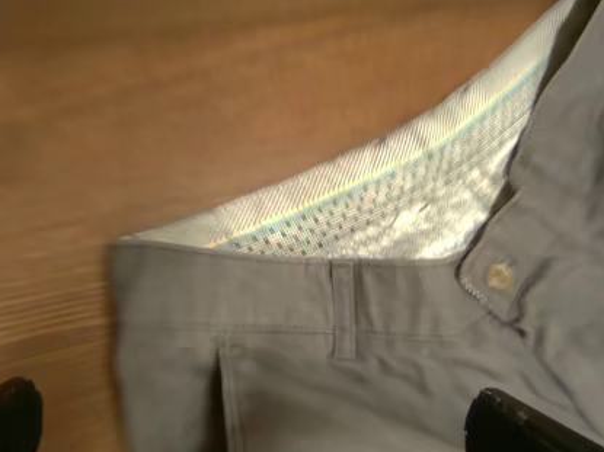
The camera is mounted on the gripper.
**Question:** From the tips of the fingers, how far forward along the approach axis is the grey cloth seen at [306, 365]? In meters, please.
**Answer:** Approximately 0.124 meters.

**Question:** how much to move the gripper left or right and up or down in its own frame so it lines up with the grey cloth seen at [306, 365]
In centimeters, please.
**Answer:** It's 2.6 centimeters to the right and 9.8 centimeters down.

